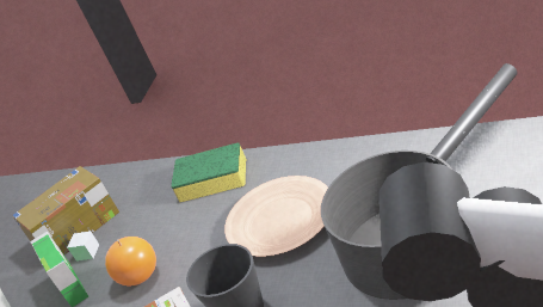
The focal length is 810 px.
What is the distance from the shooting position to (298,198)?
3.817 ft

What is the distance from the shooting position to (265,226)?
3.744ft

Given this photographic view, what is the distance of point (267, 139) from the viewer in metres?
2.79

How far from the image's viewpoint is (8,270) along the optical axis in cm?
126.6

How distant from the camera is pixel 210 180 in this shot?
1.23 m

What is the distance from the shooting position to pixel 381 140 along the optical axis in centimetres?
121.5

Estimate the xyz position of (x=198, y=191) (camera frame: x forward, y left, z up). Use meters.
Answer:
(1.242, 0.111, -0.059)

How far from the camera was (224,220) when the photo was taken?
1.19 metres

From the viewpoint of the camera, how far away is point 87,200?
4.092 feet

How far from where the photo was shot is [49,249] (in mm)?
1144
